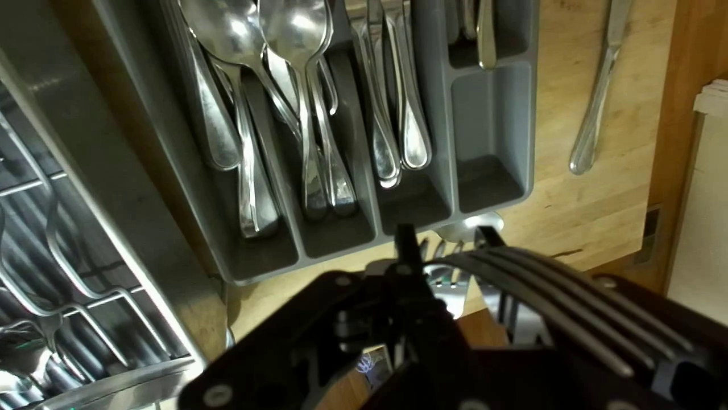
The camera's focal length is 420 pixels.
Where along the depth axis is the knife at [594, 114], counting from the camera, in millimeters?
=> The camera is 373 mm from the knife at [594, 114].
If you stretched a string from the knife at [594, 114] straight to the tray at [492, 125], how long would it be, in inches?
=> Close to 4.0 in.
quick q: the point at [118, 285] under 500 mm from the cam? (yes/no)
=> yes
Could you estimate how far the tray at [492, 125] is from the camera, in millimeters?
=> Somewhere near 350 mm.
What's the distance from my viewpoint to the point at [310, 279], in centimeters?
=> Looks like 37.8 cm.
